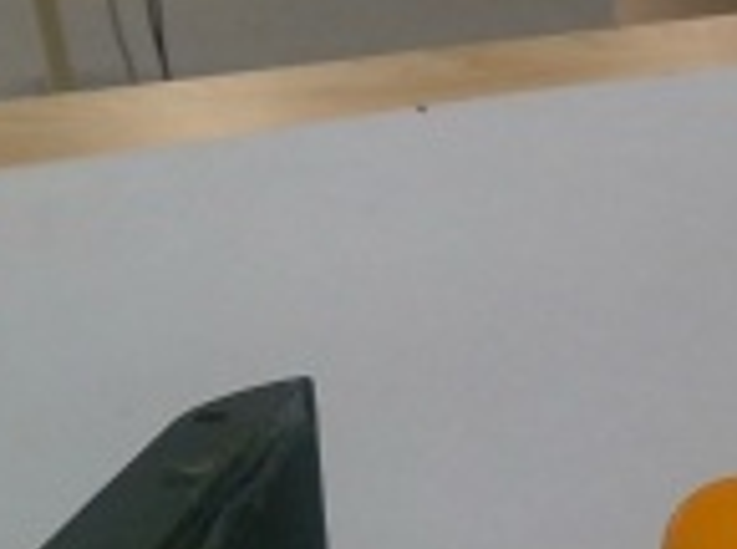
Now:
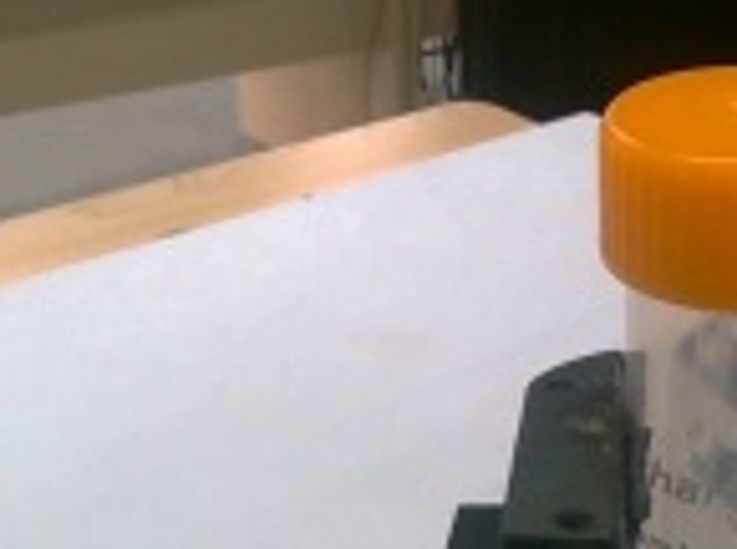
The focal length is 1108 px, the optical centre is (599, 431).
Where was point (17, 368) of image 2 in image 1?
[559, 167]
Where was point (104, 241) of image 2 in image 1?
[606, 72]
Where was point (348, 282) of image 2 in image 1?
out of view
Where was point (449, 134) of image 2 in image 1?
out of view
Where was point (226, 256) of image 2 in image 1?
[732, 100]
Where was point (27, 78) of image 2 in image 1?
out of view
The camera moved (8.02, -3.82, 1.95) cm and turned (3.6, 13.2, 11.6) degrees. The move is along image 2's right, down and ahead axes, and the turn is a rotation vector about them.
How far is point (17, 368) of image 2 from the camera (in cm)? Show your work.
In image 1: (559, 167)
Lens distortion: small
Without the rotation = (559, 167) rotated by (-3.6, -13.2, -11.6) degrees = (253, 270)
Shift in x = 253 - 17 = 236 px
Pixels from centre = 253 - 599 = -346 px
Depth = (focal length * move right - pixels from centre * move ahead) / shift = (1108 * 8.02 - (-346) * 1.95) / 236 = (8886.16 - (-674.7)) / 236 = 9560.86 / 236 = 40.5 cm
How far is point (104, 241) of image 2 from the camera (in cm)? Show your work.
In image 1: (606, 72)
Lens distortion: small
Without the rotation = (606, 72) rotated by (-3.6, -13.2, -11.6) degrees = (283, 169)
Shift in x = 283 - 104 = 179 px
Pixels from centre = 283 - 599 = -316 px
Depth = (focal length * move right - pixels from centre * move ahead) / shift = (1108 * 8.02 - (-316) * 1.95) / 179 = (8886.16 - (-616.2)) / 179 = 9502.36 / 179 = 53.1 cm
